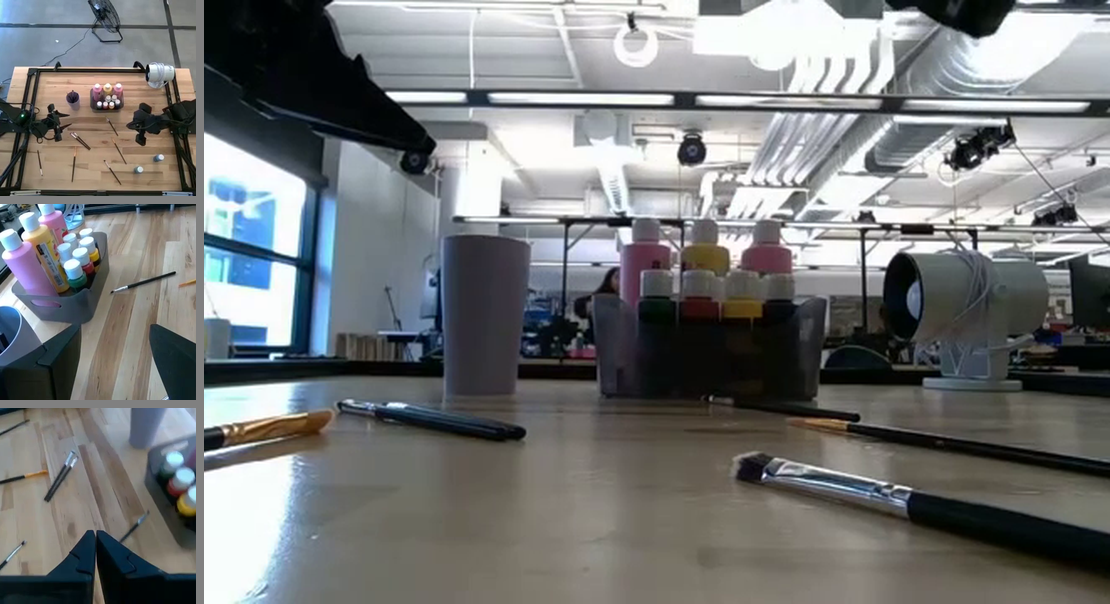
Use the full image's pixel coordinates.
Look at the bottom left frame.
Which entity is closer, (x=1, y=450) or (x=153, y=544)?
(x=153, y=544)

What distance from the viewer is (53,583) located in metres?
0.03

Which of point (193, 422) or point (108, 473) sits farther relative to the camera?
point (193, 422)

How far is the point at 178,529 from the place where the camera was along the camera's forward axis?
313 millimetres

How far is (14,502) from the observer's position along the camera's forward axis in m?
0.39

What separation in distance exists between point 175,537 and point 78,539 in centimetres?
18.0

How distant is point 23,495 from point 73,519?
137 mm

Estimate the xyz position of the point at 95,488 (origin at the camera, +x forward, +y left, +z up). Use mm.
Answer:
(399, 8, 40)

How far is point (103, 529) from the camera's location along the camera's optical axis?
35.5cm

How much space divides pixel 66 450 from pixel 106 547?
41.6cm

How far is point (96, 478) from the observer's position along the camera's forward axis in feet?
1.35

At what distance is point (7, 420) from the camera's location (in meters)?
0.52

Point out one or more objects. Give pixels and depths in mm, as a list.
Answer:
- tray (175, 525): 319 mm

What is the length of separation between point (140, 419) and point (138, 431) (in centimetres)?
3.4

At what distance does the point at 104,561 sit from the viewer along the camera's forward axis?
81 millimetres

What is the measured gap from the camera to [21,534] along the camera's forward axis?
1.162 feet

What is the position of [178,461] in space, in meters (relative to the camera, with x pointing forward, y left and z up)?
(0.293, -0.127, 0.072)

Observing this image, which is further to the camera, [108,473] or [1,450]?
[1,450]
